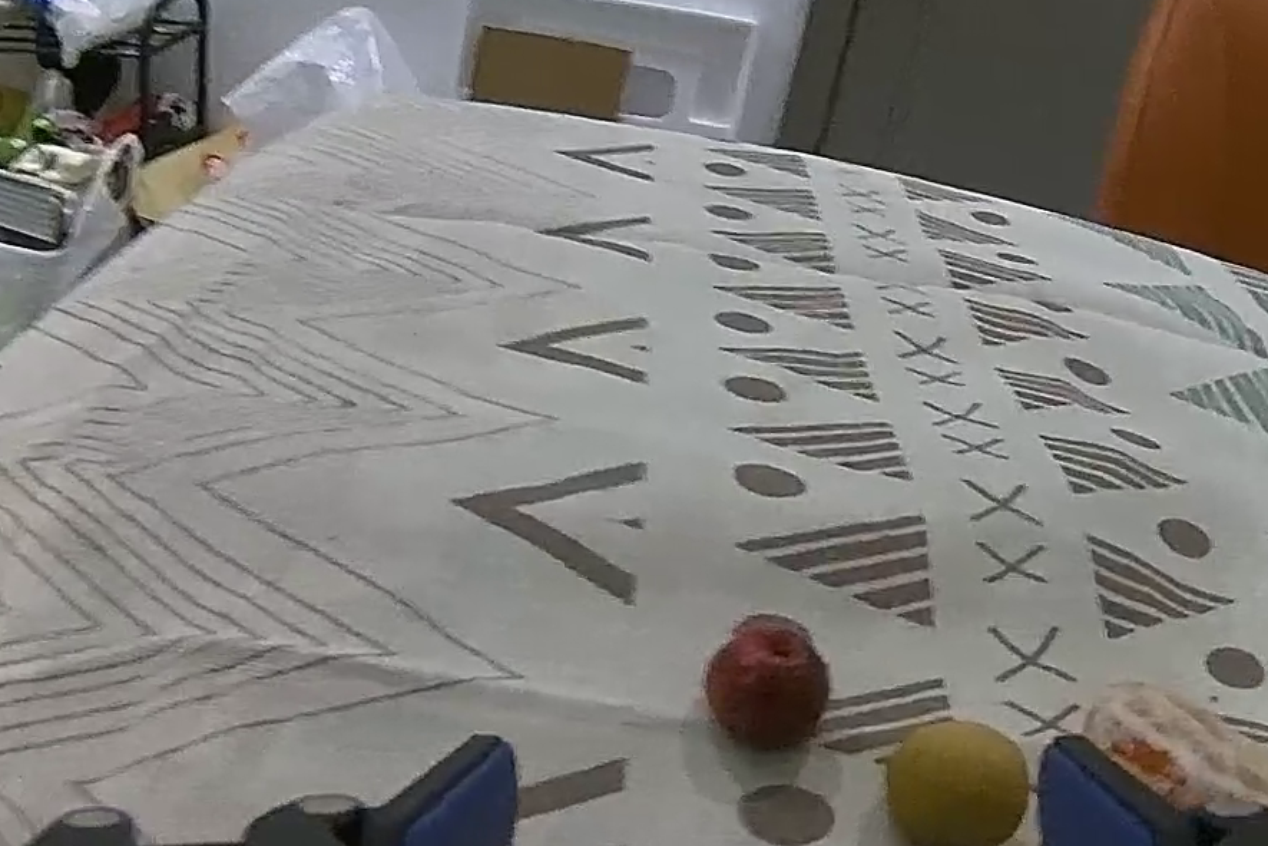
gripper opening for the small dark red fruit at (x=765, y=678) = 1.0 inches
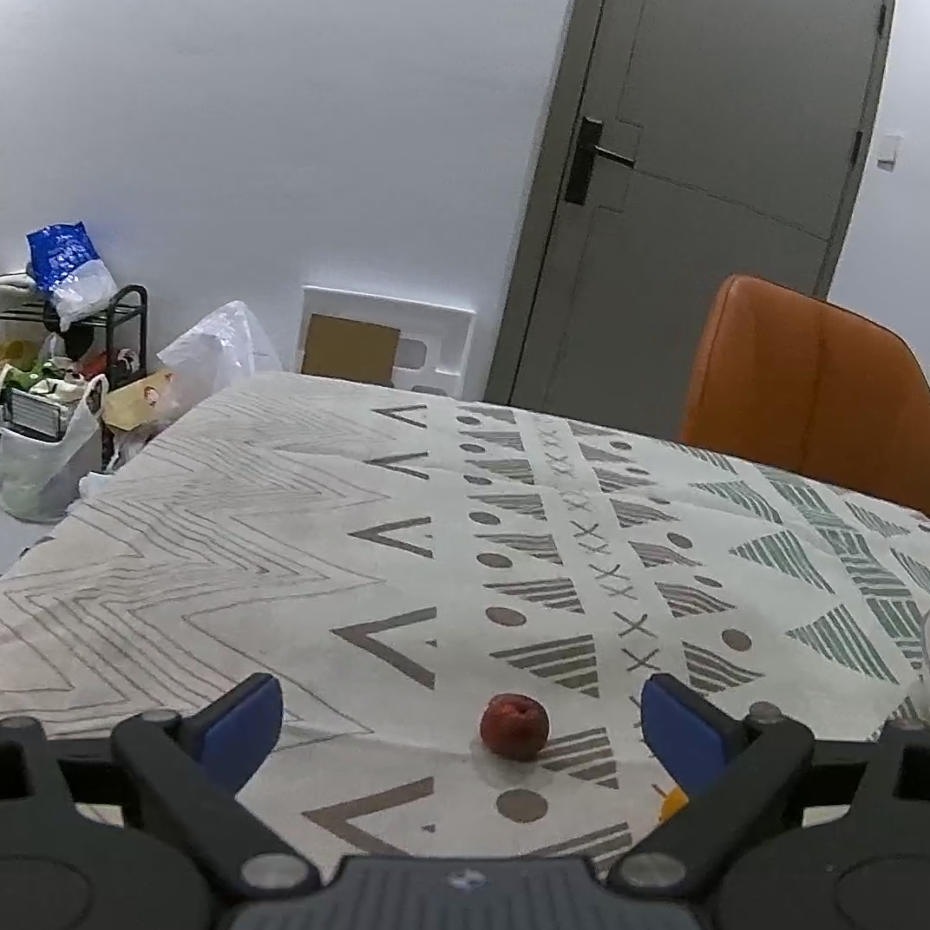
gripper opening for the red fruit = 1.0 inches
